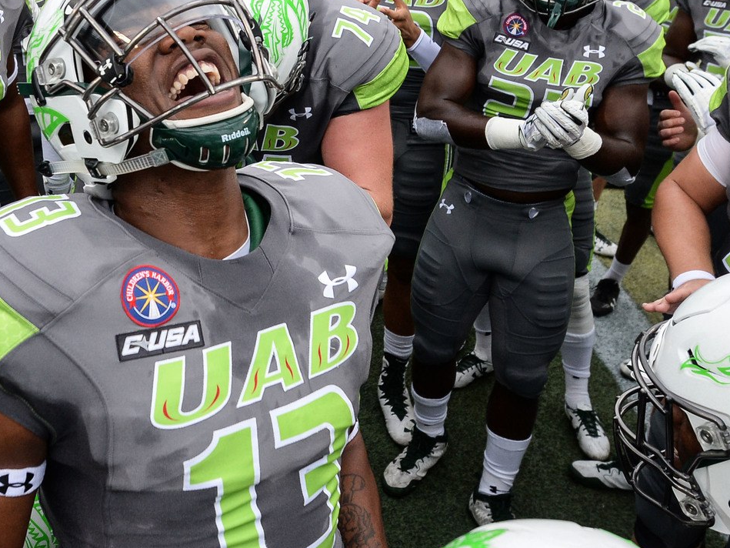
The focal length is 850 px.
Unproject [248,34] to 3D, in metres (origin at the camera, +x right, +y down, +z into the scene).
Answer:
(-0.22, -0.45, 1.61)

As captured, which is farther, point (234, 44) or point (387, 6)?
point (387, 6)

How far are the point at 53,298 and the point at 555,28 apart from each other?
264cm

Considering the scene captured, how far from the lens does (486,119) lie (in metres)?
3.36

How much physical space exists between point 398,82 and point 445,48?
0.60 metres

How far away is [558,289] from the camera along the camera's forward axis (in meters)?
3.40

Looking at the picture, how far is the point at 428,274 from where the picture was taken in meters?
3.54

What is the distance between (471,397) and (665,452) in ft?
8.90

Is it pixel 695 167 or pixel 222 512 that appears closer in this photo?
pixel 222 512

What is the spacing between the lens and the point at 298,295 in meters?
1.63

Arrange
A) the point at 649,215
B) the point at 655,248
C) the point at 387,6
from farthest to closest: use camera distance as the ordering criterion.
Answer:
the point at 655,248 → the point at 649,215 → the point at 387,6

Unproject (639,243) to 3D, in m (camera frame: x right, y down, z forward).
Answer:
(1.77, -0.20, 5.38)

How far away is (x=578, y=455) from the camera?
414 cm

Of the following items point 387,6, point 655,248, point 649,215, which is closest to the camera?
point 387,6

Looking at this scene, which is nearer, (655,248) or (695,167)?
(695,167)

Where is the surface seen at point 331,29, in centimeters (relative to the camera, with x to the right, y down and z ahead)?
(-11, -85, 294)

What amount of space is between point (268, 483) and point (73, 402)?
373 mm

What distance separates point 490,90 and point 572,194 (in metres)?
0.60

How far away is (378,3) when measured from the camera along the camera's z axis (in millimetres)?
3867

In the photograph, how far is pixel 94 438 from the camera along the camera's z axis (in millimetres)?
1408

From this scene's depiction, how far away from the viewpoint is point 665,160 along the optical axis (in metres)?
5.25

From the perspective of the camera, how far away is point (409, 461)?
3893mm

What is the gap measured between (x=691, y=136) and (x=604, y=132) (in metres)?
0.37
